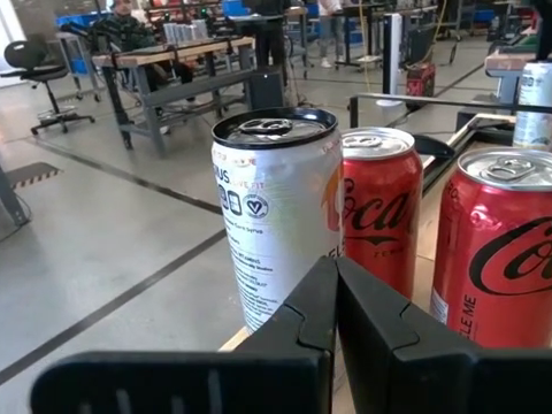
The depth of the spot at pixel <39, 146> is 412 cm.
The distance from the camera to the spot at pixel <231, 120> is 17 cm.
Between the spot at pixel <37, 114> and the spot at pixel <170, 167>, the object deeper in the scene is the spot at pixel <37, 114>.
